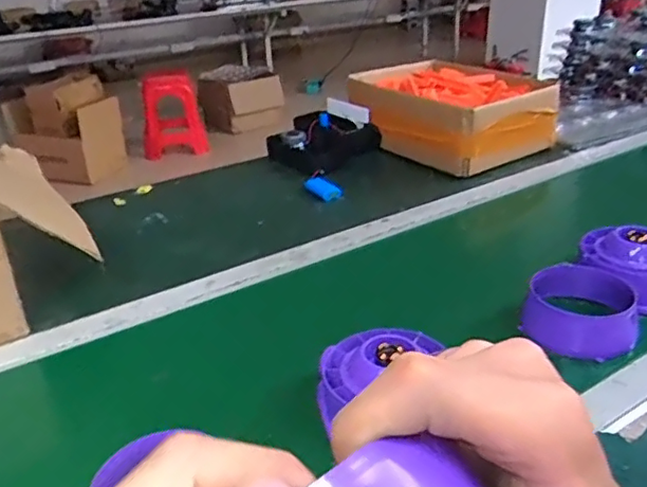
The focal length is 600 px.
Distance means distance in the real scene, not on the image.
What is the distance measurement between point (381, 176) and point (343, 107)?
20.6cm

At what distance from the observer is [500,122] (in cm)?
103.9

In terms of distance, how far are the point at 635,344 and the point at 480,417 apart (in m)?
0.583

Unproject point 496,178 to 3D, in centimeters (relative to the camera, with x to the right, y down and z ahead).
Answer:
(30.8, -11.6, 107.6)

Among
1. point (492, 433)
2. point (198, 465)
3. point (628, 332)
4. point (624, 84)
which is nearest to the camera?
point (198, 465)

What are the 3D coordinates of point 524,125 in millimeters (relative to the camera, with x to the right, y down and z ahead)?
(356, -208, 1066)

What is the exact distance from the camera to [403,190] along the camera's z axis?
1126mm

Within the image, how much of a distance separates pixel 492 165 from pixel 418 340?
1.933 feet

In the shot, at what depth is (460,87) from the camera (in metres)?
1.158

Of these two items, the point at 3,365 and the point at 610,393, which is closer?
the point at 610,393

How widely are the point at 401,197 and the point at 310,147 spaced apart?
0.211 metres

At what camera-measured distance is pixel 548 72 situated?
1652mm

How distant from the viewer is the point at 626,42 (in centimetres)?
141.4

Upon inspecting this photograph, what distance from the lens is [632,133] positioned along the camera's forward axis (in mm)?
1213

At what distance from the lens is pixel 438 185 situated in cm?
109.8

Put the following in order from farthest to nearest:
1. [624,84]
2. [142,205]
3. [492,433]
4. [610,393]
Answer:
1. [624,84]
2. [142,205]
3. [610,393]
4. [492,433]

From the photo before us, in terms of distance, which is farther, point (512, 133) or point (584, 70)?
point (584, 70)

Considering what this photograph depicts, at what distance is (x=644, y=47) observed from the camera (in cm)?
137.6

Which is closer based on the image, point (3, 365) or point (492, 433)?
point (492, 433)

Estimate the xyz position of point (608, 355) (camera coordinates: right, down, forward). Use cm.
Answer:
(30.6, 12.0, 64.8)

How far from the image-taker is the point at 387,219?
95.1 centimetres

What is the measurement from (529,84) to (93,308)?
35.12 inches

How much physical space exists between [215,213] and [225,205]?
2.3cm
